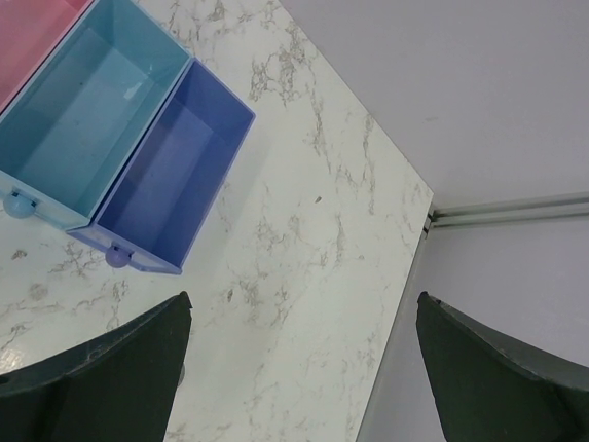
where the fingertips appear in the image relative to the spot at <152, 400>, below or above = above
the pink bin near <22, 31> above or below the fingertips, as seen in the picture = above
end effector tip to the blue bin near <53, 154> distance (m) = 0.285
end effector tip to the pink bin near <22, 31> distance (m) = 0.335
